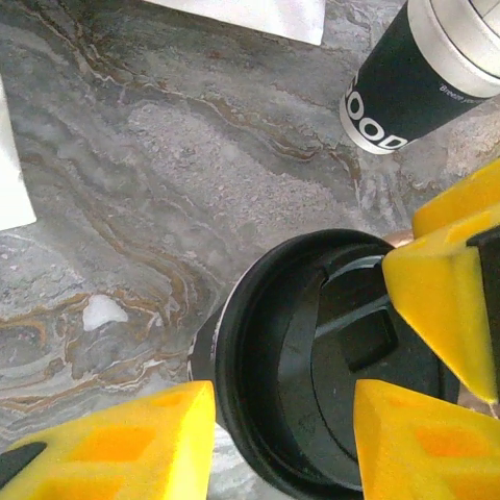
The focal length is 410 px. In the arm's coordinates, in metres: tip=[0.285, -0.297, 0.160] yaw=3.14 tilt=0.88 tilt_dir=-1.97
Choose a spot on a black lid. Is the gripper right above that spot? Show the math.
Black lid: pixel (310, 325)
Where the gripper would land: (249, 403)
Gap right in the picture ≈ 0.013 m
Gap up in the picture ≈ 0.021 m
Picture right, in the arm's axes = (cos(yaw), sin(yaw)) = (cos(3.14), sin(3.14)) = (-1.000, 0.002)
Picture up, in the arm's axes = (-sin(yaw), cos(yaw)) = (-0.002, -1.000)
Move = gap right * picture right + gap up * picture up = 0.013 * (-1.000, 0.002) + 0.021 * (-0.002, -1.000) = (-0.013, -0.021) m
Target = tip + move = (0.285, -0.297) + (-0.013, -0.021) = (0.272, -0.318) m
Distance to move = sqrt((-0.013)^2 + (-0.021)^2) = 0.025 m
Lined up (within 0.02 m)? 0.025 >= 0.02, so no
